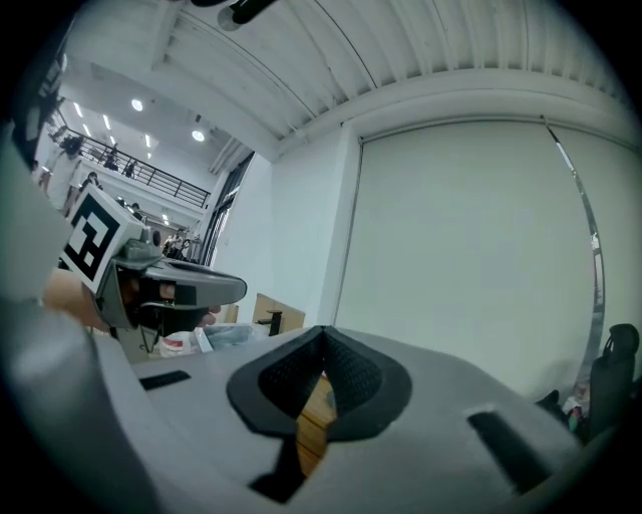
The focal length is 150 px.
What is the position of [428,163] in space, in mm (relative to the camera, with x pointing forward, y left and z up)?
(868, -762, 633)

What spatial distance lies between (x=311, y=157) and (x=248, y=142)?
93.5 centimetres

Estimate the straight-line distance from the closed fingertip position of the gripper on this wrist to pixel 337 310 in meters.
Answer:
0.938

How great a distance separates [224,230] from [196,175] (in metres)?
5.345

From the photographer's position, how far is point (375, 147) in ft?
3.908

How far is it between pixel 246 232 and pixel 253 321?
1.154 metres

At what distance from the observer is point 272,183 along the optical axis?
181.6cm

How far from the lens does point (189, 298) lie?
109mm

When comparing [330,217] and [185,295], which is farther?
[330,217]

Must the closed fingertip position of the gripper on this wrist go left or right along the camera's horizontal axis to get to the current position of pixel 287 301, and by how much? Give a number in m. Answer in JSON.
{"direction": "left", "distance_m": 0.252}

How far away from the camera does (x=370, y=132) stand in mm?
1206

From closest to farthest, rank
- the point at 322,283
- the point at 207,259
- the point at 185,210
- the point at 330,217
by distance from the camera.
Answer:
the point at 322,283, the point at 330,217, the point at 207,259, the point at 185,210

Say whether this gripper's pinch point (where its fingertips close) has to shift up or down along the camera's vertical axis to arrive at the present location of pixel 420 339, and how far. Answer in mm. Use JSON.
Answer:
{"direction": "down", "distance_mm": 420}

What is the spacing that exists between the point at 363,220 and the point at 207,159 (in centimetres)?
783.9

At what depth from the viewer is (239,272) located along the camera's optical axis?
164.9 cm

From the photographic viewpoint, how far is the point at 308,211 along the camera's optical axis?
3.974 ft

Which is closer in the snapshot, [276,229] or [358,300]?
[358,300]

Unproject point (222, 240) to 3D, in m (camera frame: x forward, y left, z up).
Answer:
(2.434, 1.831, 0.186)

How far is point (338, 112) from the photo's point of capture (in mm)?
1202

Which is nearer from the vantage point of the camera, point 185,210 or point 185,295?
point 185,295

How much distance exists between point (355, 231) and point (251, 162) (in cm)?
332.4

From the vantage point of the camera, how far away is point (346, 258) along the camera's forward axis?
1.053 m

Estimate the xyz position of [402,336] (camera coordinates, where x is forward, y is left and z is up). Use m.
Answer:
(0.705, -0.435, -0.472)

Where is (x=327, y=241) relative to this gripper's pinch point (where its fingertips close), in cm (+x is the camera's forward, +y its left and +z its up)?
(85.1, -3.4, 11.2)

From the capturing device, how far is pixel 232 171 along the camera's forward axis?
554.6 cm

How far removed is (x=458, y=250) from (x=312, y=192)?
3.760 feet

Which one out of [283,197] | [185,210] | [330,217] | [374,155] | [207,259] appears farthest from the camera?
[185,210]
